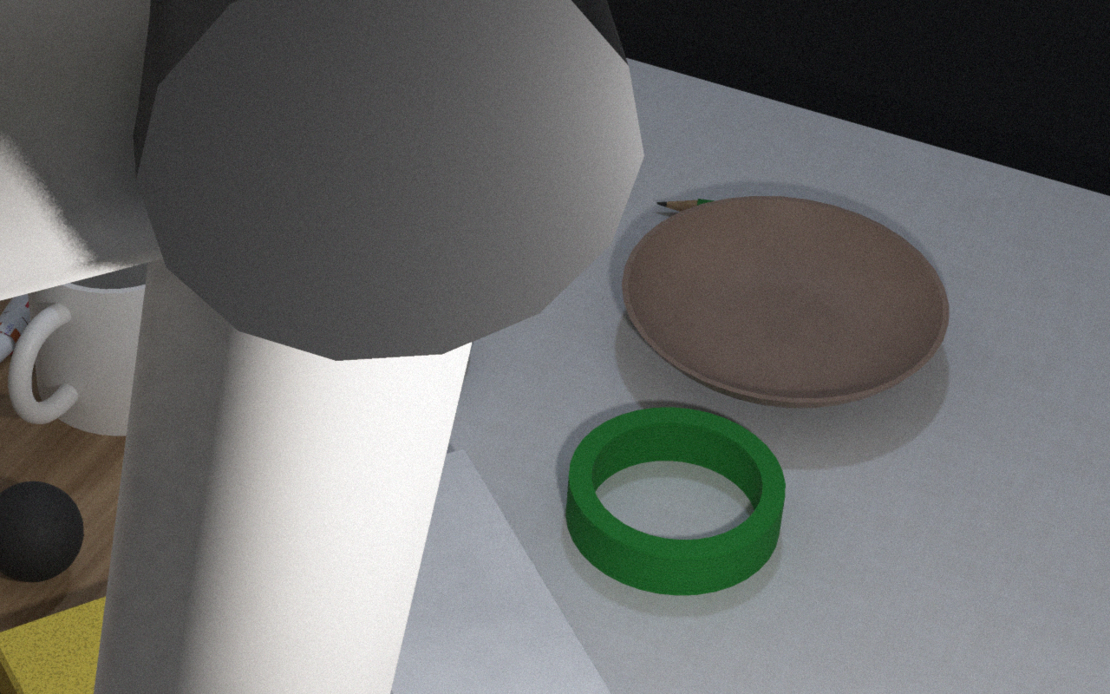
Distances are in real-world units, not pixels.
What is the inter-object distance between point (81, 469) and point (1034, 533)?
0.430m

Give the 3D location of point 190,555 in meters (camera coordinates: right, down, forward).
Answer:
(-0.093, 0.053, 0.645)

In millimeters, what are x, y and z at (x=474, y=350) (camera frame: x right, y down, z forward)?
(-39, 1, 1217)

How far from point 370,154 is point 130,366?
0.609 meters

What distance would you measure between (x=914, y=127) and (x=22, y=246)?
41.81 inches

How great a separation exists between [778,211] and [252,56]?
77.5cm

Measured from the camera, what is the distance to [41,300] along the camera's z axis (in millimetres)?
1118

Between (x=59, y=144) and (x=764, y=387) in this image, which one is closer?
(x=59, y=144)

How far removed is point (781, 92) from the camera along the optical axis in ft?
5.195

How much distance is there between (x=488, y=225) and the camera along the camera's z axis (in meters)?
0.558

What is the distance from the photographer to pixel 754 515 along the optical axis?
1.104 m

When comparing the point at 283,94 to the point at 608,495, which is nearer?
the point at 283,94

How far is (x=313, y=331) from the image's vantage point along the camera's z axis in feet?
1.866

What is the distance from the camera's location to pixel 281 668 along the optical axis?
26.14 inches

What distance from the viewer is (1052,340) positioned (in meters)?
1.245

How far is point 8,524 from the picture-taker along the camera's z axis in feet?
3.454

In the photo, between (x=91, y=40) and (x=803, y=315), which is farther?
(x=803, y=315)
